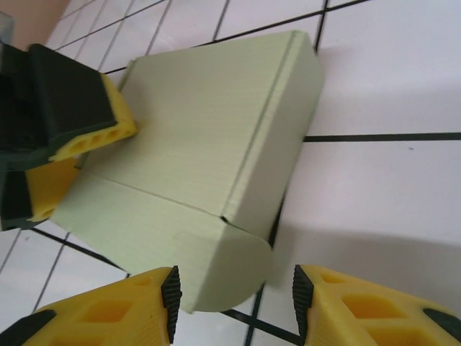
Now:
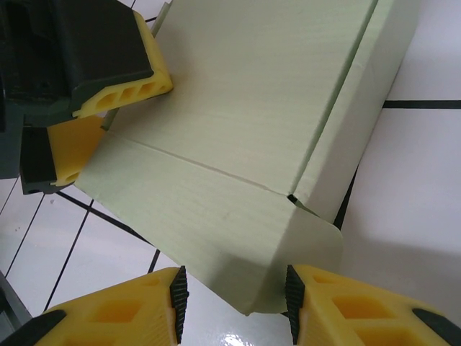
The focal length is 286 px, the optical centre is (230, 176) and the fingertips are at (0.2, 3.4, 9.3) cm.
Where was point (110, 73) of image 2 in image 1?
[82, 125]
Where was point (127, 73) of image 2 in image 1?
[95, 124]
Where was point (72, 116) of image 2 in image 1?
[48, 160]
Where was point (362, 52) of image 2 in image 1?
[271, 106]
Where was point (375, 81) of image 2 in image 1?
[290, 123]
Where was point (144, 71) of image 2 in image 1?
[109, 121]
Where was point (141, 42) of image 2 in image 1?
[106, 99]
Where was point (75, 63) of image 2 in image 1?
[53, 119]
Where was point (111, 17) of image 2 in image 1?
[83, 79]
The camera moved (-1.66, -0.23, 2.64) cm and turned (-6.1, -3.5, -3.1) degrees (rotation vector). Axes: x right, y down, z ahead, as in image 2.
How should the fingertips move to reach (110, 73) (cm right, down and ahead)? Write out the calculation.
Same point in image 1: (82, 125)
Lens distortion: small
With the camera's turn undone = (82, 125) rotated by (6.1, 3.5, 3.1) degrees = (104, 87)
Parallax in y = 87 − 73 = 14 px
Pixels from centre = 87 − 176 = -89 px
Depth = (focal length × move down − pixels from centre × move ahead) ÷ parallax = (286 × (-0.23) − (-89) × 2.64) ÷ 14 = (-65.78 − (-234.96)) ÷ 14 = 169.18 ÷ 14 = 12.1 cm
Right of the camera = (x − centre x) × depth ÷ focal length = (110 − 230) × 12.1 ÷ 286 = -5.1 cm
Down from the camera = (y − centre y) × depth ÷ focal length = (73 − 176) × 12.1 ÷ 286 = -4.4 cm
From the fingertips = (right, down, depth) − fingertips = (-5.1, -4.4, 12.1) − (0.2, 3.4, 9.3) = (-5.3, -7.8, 2.8) cm
Between the fingers? no
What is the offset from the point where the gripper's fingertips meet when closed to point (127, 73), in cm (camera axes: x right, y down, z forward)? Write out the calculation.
Same point in image 1: (95, 124)
Lens distortion: small
With the camera's turn undone = (95, 124) rotated by (6.1, 3.5, 3.1) degrees = (116, 87)
Parallax in y = 87 − 73 = 14 px
Pixels from centre = 87 − 176 = -89 px
Depth = (focal length × move down − pixels from centre × move ahead) ÷ parallax = (286 × (-0.23) − (-89) × 2.64) ÷ 14 = (-65.78 − (-234.96)) ÷ 14 = 169.18 ÷ 14 = 12.1 cm
Right of the camera = (x − centre x) × depth ÷ focal length = (127 − 230) × 12.1 ÷ 286 = -4.4 cm
Down from the camera = (y − centre y) × depth ÷ focal length = (73 − 176) × 12.1 ÷ 286 = -4.4 cm
From the fingertips = (right, down, depth) − fingertips = (-4.4, -4.4, 12.1) − (0.2, 3.4, 9.3) = (-4.6, -7.8, 2.8) cm
Between the fingers? no
